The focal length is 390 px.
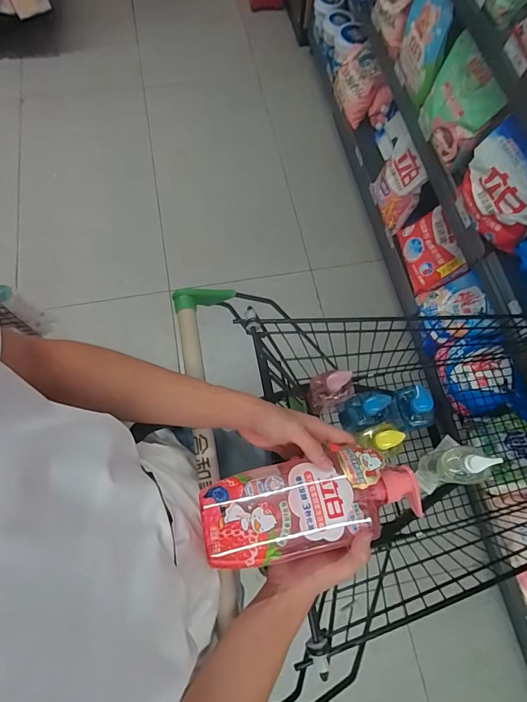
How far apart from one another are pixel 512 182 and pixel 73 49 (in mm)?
2057

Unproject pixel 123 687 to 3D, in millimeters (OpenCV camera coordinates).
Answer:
(-83, 199, 228)

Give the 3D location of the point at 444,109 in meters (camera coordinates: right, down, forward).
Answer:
(0.578, -0.775, 1.240)

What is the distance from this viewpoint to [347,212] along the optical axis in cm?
189.6

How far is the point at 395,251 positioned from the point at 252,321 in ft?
3.985

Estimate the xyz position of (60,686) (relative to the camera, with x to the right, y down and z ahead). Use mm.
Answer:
(-102, 168, 194)

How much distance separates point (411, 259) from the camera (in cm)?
149.8

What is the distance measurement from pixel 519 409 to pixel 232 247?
1.301m

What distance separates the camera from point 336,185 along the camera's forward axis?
193.4 centimetres

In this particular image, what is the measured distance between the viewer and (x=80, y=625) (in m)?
0.221

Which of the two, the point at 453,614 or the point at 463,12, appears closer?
the point at 463,12

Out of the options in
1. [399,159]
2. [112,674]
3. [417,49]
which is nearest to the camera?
[112,674]

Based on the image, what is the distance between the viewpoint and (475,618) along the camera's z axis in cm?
129.2

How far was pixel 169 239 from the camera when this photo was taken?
5.770 ft

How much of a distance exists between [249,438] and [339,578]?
0.176m

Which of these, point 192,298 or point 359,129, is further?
point 359,129

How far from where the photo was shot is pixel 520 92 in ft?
3.327

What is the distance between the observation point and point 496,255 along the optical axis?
1.211m

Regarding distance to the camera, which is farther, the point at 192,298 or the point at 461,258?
the point at 461,258

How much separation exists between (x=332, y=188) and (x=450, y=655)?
198.8cm

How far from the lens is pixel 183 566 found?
37.7 centimetres

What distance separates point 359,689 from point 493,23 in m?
1.961

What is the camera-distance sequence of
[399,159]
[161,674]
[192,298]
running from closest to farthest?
1. [161,674]
2. [192,298]
3. [399,159]
